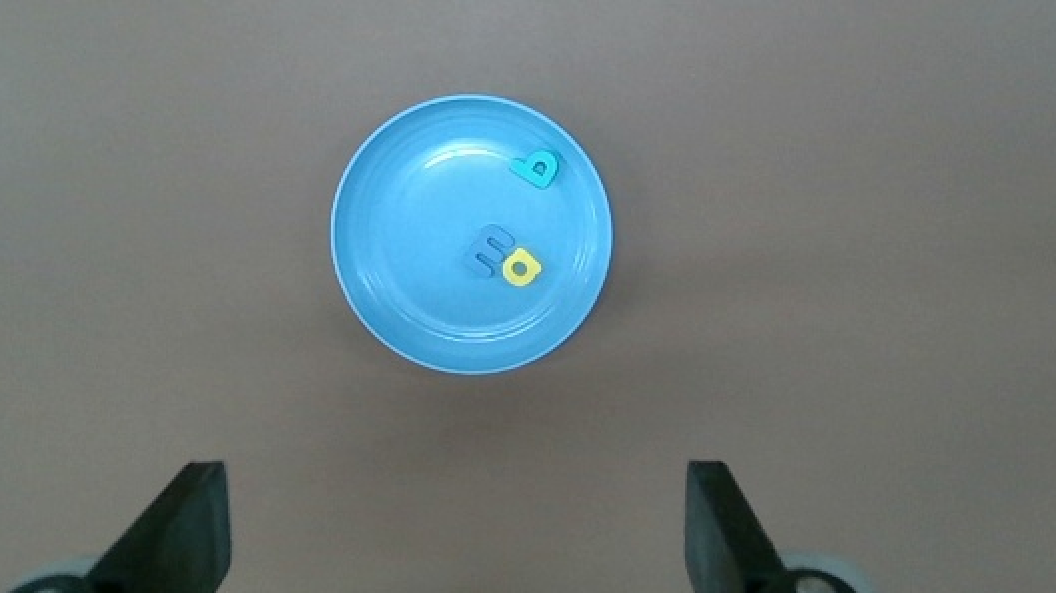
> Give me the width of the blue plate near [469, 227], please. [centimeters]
19.6
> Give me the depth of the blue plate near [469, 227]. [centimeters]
56.3
